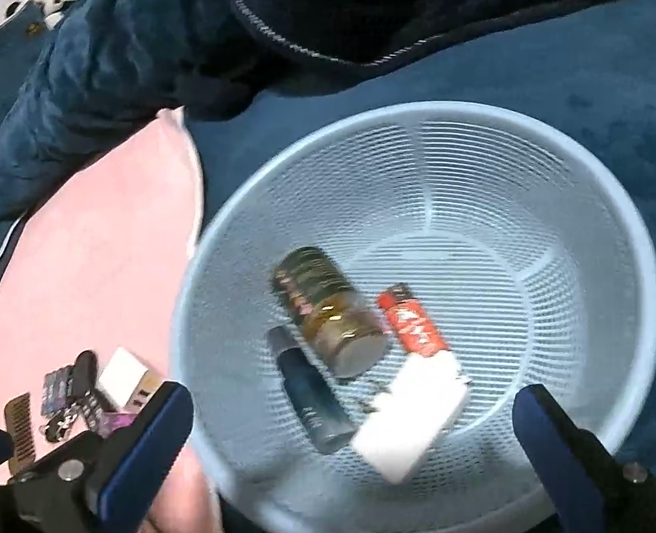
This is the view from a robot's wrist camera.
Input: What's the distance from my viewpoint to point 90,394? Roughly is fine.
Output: 289 millimetres
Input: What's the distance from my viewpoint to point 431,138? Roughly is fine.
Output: 250 millimetres
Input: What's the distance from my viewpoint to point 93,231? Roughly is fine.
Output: 455 millimetres
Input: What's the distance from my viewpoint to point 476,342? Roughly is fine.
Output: 217 millimetres
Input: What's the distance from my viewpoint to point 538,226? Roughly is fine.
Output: 222 millimetres
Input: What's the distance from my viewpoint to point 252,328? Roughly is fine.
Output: 257 millimetres
